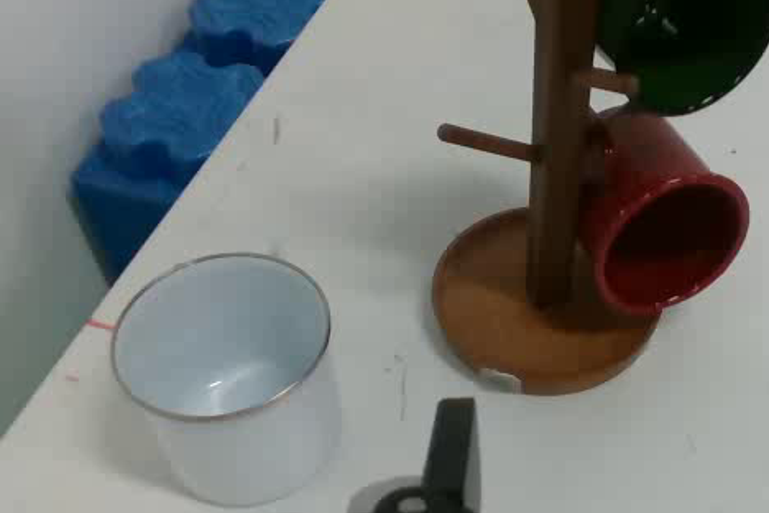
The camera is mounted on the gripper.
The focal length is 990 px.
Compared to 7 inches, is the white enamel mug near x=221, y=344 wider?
No
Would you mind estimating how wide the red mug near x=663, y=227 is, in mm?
101 millimeters
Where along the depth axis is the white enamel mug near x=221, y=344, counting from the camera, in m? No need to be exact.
0.57 meters
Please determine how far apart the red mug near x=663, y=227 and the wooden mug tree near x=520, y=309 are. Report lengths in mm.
104 millimeters
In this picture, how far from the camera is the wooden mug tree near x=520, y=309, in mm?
626 millimeters
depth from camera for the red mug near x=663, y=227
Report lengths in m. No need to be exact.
0.63 meters
